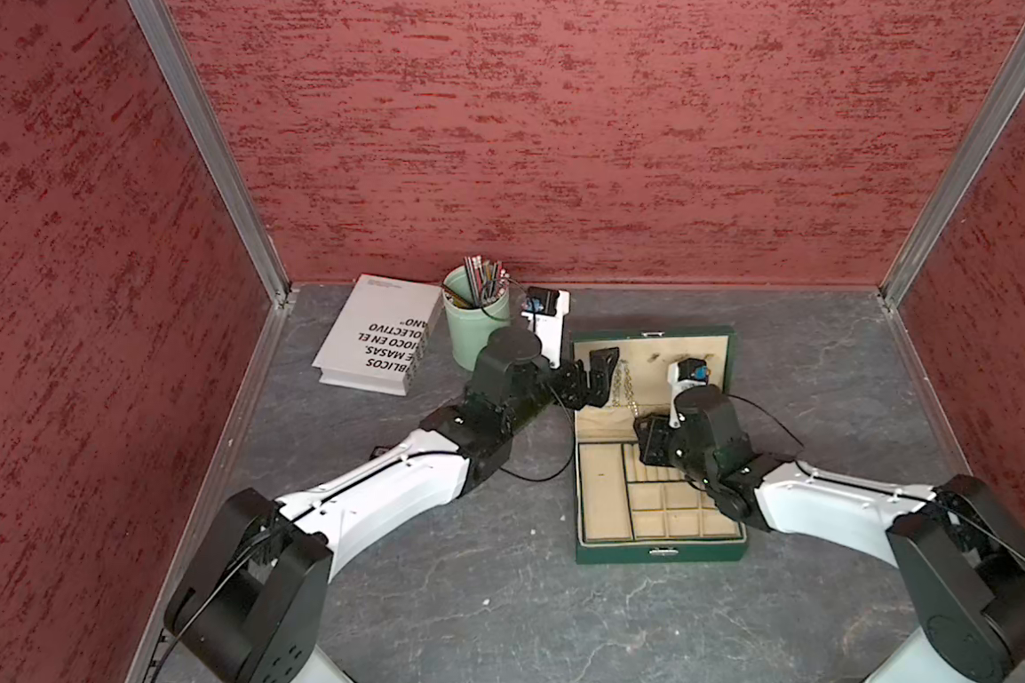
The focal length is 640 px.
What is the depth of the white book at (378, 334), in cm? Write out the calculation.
Edges: (336, 319), (421, 350)
Physical size ≈ 16.4 cm
Size in the image = √((421 - 336)² + (350 - 319)²) = 90 px
Distance = focal length × physical size / size in the image = 640 × 16.4 / 90 = 116.6 cm
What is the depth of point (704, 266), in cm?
123.7
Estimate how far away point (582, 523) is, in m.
0.871
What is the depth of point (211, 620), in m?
0.456
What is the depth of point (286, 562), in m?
0.443
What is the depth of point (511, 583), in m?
0.880
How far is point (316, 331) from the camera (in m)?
1.160
